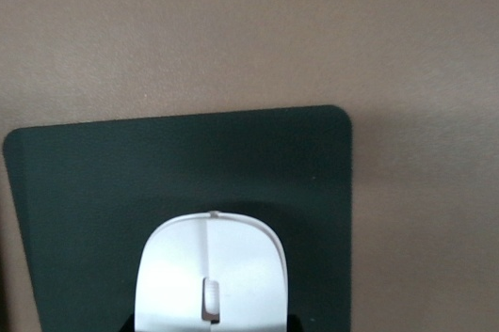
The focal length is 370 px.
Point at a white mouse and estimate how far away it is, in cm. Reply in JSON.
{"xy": [211, 296], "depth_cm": 13.3}
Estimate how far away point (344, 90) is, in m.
0.165
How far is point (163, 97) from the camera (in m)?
0.166
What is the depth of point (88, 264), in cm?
18.3
